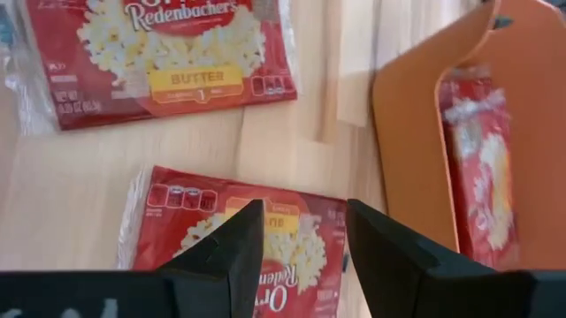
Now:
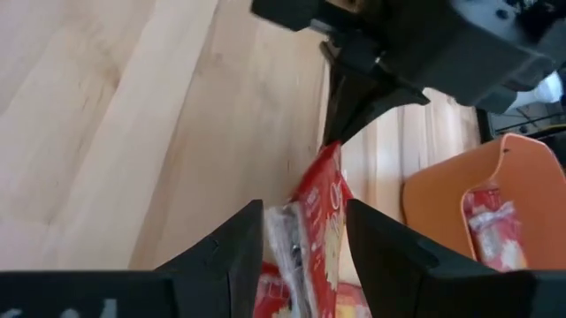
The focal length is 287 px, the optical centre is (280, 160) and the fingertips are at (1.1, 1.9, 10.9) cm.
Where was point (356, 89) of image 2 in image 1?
out of view
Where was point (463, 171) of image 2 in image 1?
[442, 49]
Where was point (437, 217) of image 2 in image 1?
[408, 112]
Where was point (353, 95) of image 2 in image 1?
out of view
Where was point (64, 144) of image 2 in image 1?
out of view
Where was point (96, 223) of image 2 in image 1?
out of view
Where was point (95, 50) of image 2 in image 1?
out of view
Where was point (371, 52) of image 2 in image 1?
out of view
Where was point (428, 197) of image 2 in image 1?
[400, 89]
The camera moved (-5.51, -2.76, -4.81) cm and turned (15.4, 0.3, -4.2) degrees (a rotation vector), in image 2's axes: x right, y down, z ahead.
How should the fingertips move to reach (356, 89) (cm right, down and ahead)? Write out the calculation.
Same point in image 1: out of view, so can't triangulate
Depth ≈ 19.9 cm
Right of the camera = (x - centre x) · depth / focal length = (356 - 280) · 19.9 / 287 = 5.3 cm
Down from the camera = (y - centre y) · depth / focal length = (89 - 160) · 19.9 / 287 = -4.9 cm
Offset = (right, down, depth) - fingertips = (5.3, -4.9, 19.9) - (1.1, 1.9, 10.9) = (4.2, -6.8, 9.0) cm
If I closed now, would that point be between the fingertips? no
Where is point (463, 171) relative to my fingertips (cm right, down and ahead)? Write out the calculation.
Same point in image 1: (442, 49)
Lens distortion: small
Without the rotation = (442, 49) rotated by (-15.4, -0.3, 4.2) degrees = (435, 142)
Disparity in y = 142 - 171 = -29 px
Pixels from centre = 142 - 160 = -18 px
Depth = (focal length · move down - pixels from centre · move ahead) / disparity = (287 · (-2.76) - (-18) · (-4.81)) / (-29) = (-792.12 - 86.58) / (-29) = -878.7 / (-29) = 30.3 cm
Right of the camera ≈ 19.6 cm
Down from the camera ≈ 1.2 cm
Offset = (right, down, depth) - fingertips = (19.6, 1.2, 30.3) - (1.1, 1.9, 10.9) = (18.5, -0.7, 19.4) cm
If I closed now, would that point be between the fingertips? no
